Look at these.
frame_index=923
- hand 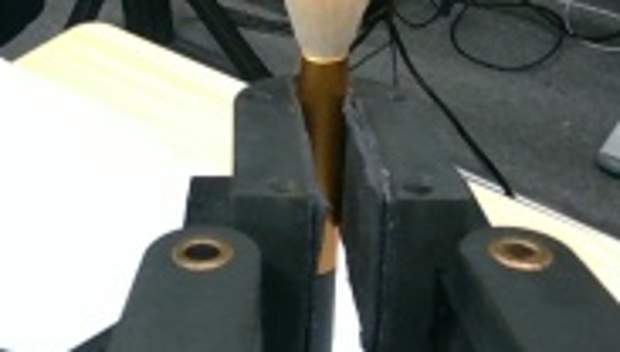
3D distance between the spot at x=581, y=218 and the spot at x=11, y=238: 1114 mm
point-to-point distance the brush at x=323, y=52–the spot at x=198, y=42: 1718 mm
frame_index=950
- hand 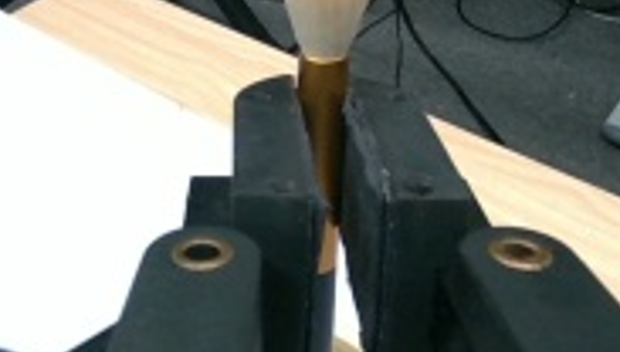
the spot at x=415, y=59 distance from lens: 1569 mm
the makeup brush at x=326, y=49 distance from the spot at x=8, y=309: 290 mm
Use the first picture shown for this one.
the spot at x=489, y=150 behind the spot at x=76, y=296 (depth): 1064 mm
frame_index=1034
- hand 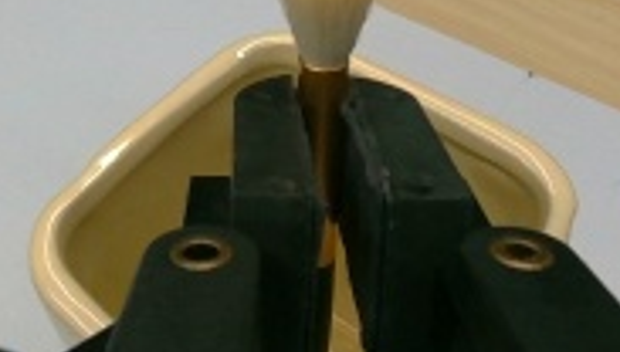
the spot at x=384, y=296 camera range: 82 mm
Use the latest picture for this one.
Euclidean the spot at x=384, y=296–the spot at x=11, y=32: 296 mm
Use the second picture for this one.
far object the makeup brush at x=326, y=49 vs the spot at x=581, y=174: the spot at x=581, y=174
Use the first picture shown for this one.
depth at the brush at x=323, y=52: 97 mm
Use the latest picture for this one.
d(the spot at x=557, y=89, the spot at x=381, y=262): 247 mm
